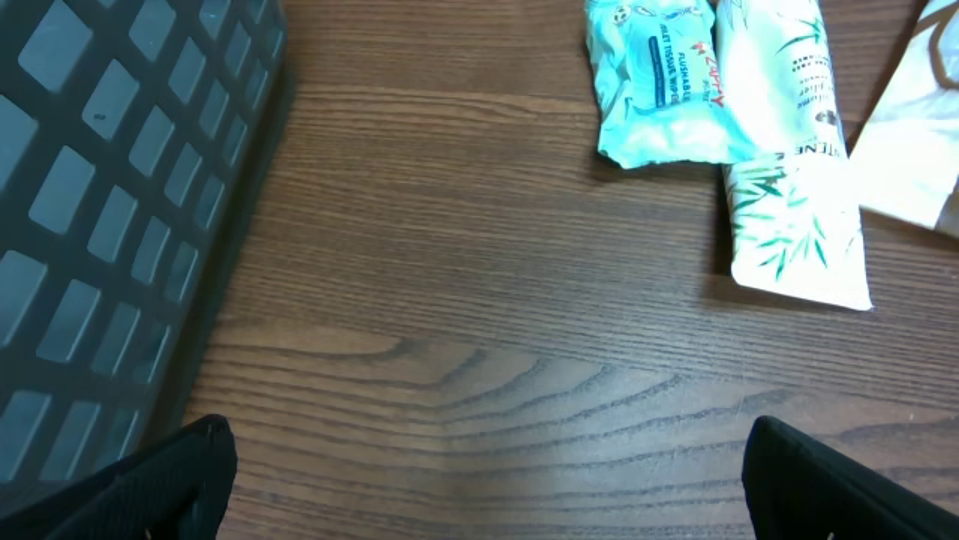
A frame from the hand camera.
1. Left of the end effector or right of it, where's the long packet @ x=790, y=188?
That's right.
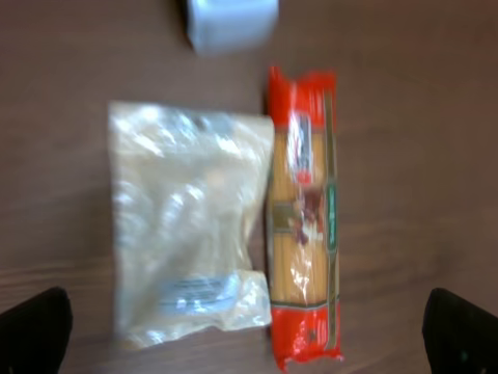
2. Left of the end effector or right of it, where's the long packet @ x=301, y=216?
That's right.
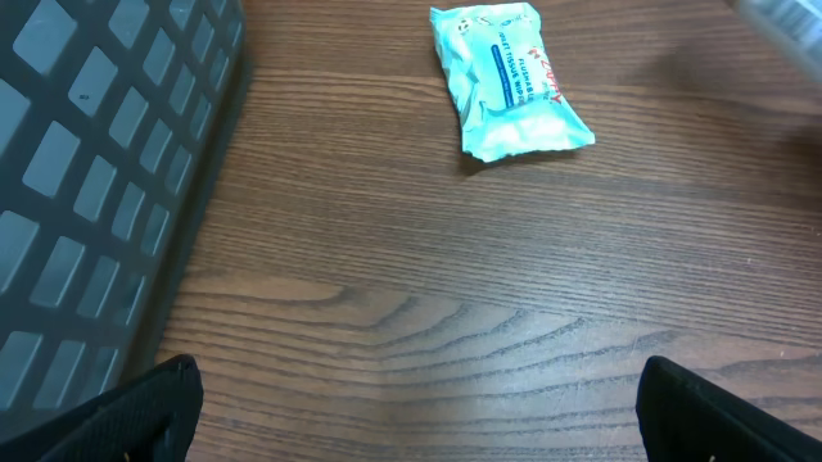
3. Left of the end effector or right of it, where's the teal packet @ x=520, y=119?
That's right.
